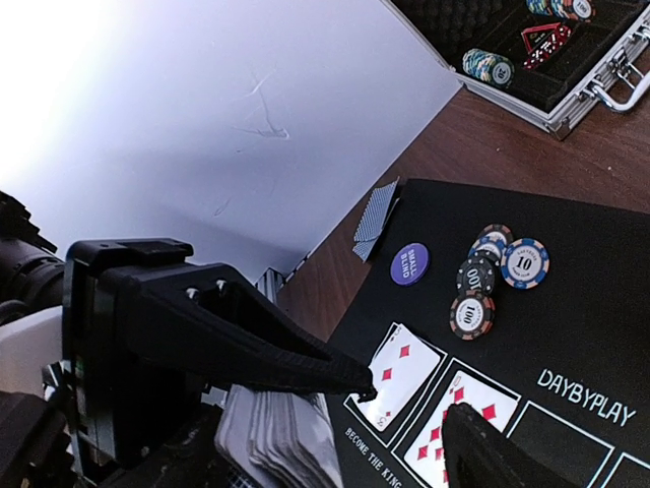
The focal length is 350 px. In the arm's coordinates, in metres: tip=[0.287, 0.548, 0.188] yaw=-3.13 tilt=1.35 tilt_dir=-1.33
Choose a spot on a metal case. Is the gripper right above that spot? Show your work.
Metal case: at (563, 121)
Going straight down, the gripper lands at: (335, 426)
Gap right in the image: about 0.155 m
Gap up in the image: about 0.222 m
Image right, in the arm's axes = (cos(yaw), sin(yaw)) = (cos(-3.13), sin(-3.13)) = (-1.000, -0.012)
Image up, in the arm's axes = (-sin(yaw), cos(yaw)) = (0.012, -1.000)
Move = gap right * image right + gap up * image up = 0.155 * (-1.000, -0.012) + 0.222 * (0.012, -1.000) = (-0.152, -0.224) m
New position = tip + move = (0.287, 0.548) + (-0.152, -0.224) = (0.135, 0.324) m
Distance to move = sqrt((-0.152)^2 + (-0.224)^2) = 0.271 m
Lined up (within 0.02 m)? 0.271 >= 0.02, so no
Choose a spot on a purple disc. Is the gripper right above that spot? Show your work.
Purple disc: at (409, 264)
Going straight down, the gripper lands at: (335, 426)
Gap right in the image: about -0.051 m, after correcting for the viewing angle (in raw pixels, the point is right of the landing spot)
Gap up in the image: about 0.206 m
Image right, in the arm's axes = (cos(yaw), sin(yaw)) = (cos(-3.13), sin(-3.13)) = (-1.000, -0.012)
Image up, in the arm's axes = (-sin(yaw), cos(yaw)) = (0.012, -1.000)
Move = gap right * image right + gap up * image up = -0.051 * (-1.000, -0.012) + 0.206 * (0.012, -1.000) = (0.053, -0.205) m
New position = tip + move = (0.287, 0.548) + (0.053, -0.205) = (0.340, 0.343) m
Distance to move = sqrt(0.053^2 + (-0.205)^2) = 0.212 m
Lined up (within 0.02 m)? 0.212 >= 0.02, so no
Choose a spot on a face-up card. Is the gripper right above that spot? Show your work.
Face-up card: at (404, 361)
Going straight down, the gripper lands at: (335, 426)
Gap right in the image: about -0.078 m, after correcting for the viewing angle (in raw pixels, the point is right of the landing spot)
Gap up in the image: about 0.109 m
Image right, in the arm's axes = (cos(yaw), sin(yaw)) = (cos(-3.13), sin(-3.13)) = (-1.000, -0.012)
Image up, in the arm's axes = (-sin(yaw), cos(yaw)) = (0.012, -1.000)
Move = gap right * image right + gap up * image up = -0.078 * (-1.000, -0.012) + 0.109 * (0.012, -1.000) = (0.079, -0.108) m
New position = tip + move = (0.287, 0.548) + (0.079, -0.108) = (0.366, 0.440) m
Distance to move = sqrt(0.079^2 + (-0.108)^2) = 0.134 m
Lined up (within 0.02 m)? 0.134 >= 0.02, so no
